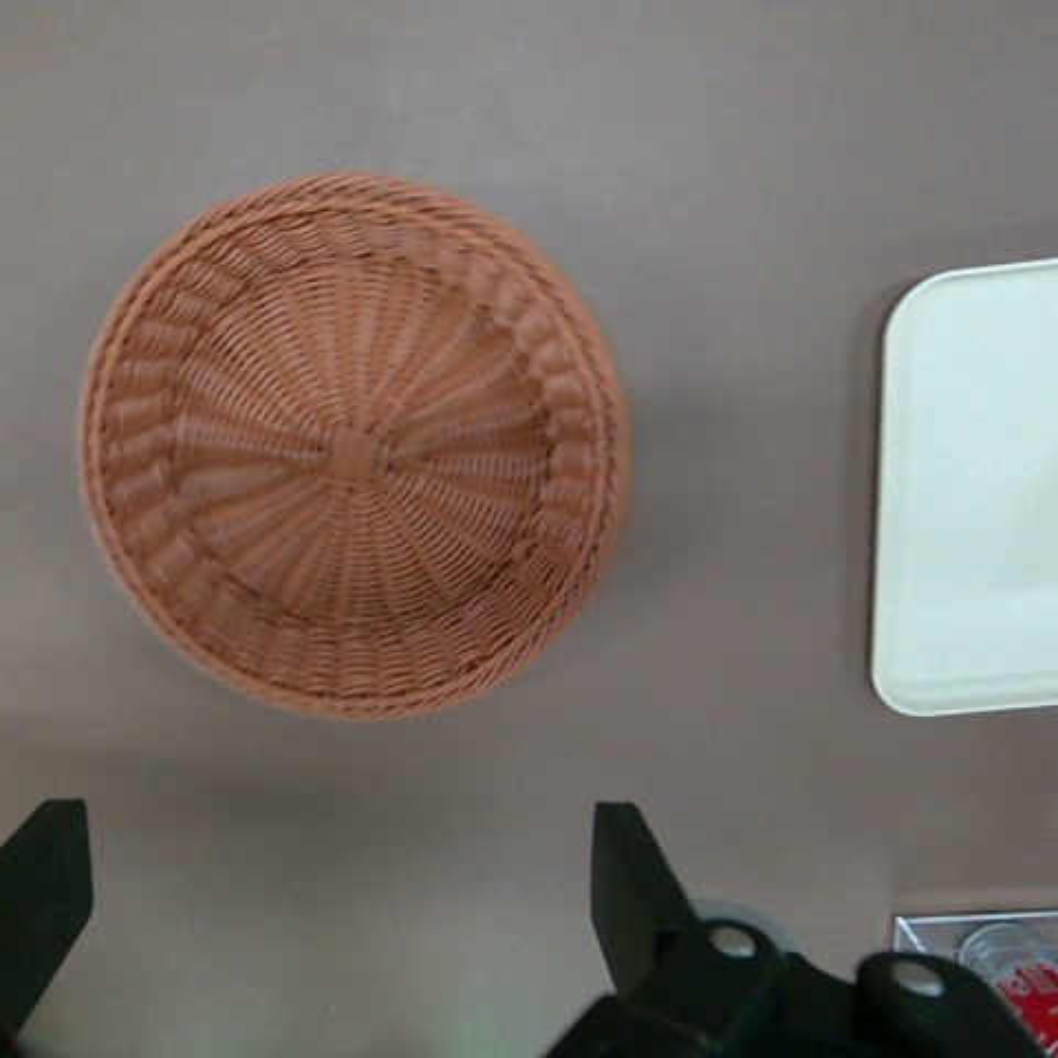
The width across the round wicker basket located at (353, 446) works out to 0.29 metres.
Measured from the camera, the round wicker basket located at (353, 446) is 0.49 metres away.
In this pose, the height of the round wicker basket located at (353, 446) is 0.06 metres.
